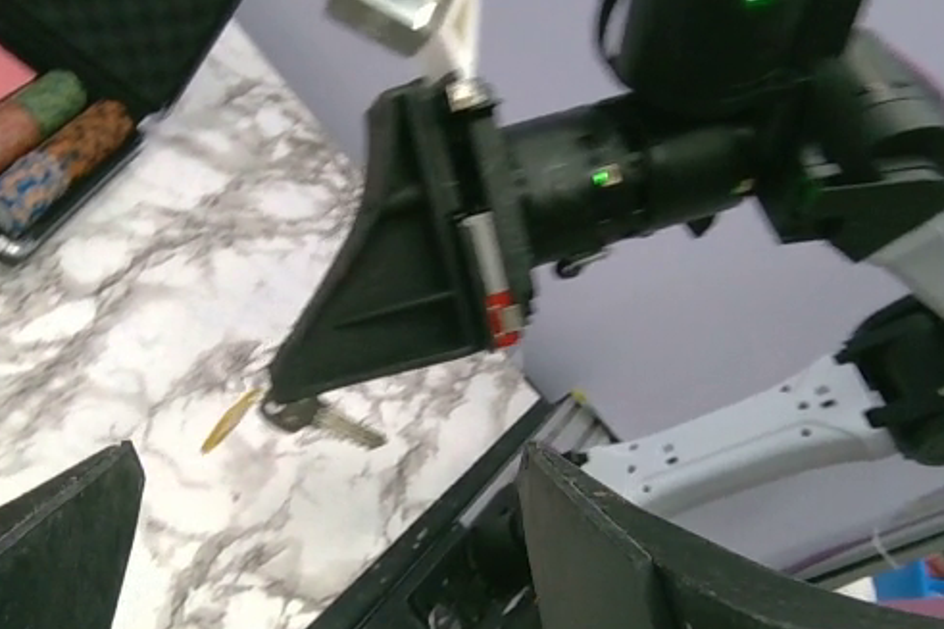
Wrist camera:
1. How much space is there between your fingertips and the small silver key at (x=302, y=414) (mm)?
148 millimetres
